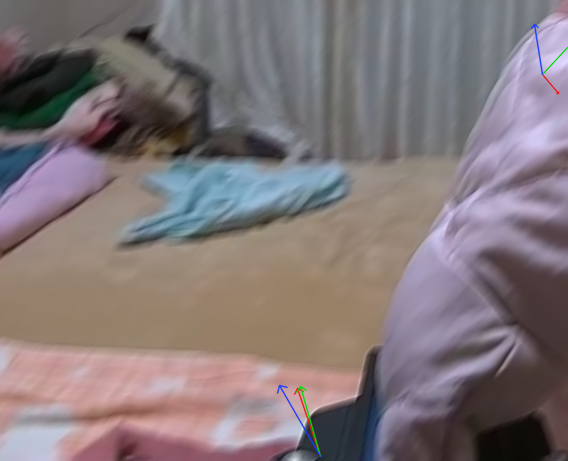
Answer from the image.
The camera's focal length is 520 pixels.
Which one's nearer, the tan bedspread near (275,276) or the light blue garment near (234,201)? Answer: The tan bedspread.
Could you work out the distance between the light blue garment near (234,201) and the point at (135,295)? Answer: Roughly 350 mm.
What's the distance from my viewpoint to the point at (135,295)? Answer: Roughly 830 mm.
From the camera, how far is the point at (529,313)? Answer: Roughly 72 mm.
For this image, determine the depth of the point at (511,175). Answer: Roughly 79 mm.
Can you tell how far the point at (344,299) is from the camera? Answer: Roughly 763 mm.
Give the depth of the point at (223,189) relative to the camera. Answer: Roughly 1186 mm.
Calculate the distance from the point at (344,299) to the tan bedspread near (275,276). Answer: Roughly 142 mm.
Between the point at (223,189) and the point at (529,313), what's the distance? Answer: Roughly 1134 mm.
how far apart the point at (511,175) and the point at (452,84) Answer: Roughly 2620 mm.
